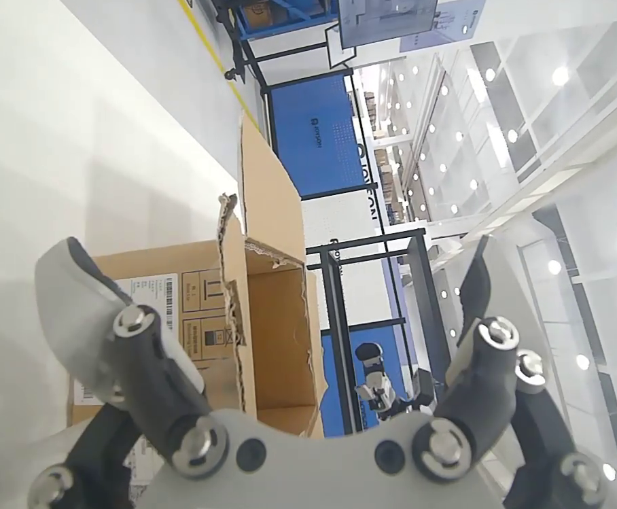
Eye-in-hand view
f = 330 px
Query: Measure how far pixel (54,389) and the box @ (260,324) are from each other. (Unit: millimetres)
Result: Pixel (54,389) and the box @ (260,324) are 348 millimetres apart.
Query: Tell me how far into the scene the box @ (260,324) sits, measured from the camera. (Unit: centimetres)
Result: The distance from the camera to the box @ (260,324) is 59.0 centimetres.
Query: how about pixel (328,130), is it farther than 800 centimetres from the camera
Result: no
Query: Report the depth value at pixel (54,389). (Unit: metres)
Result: In this image, the depth of pixel (54,389) is roughly 0.262 metres.
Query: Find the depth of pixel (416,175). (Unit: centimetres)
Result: The camera is separated from pixel (416,175) by 642.7 centimetres.
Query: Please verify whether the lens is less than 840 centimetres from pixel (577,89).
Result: yes
